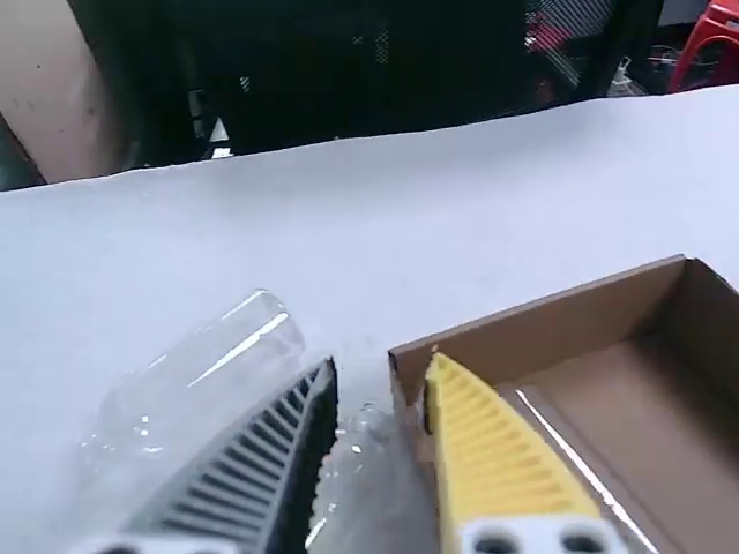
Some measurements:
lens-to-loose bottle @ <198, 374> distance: 0.276m.
